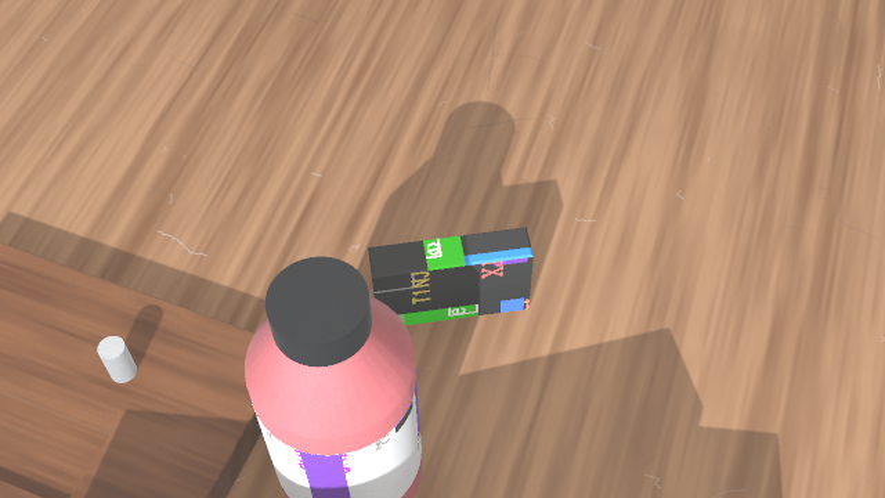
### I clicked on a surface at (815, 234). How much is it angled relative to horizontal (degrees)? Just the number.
0

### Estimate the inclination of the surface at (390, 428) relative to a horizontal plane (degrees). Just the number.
89

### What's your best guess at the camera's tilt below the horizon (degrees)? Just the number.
55

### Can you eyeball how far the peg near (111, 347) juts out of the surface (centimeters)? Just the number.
2

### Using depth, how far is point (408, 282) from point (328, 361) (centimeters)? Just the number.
11

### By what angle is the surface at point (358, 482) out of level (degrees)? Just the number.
90

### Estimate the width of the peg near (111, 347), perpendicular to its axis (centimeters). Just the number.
1

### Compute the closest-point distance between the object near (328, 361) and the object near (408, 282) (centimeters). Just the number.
3

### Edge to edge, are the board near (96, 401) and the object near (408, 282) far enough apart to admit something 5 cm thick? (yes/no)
no

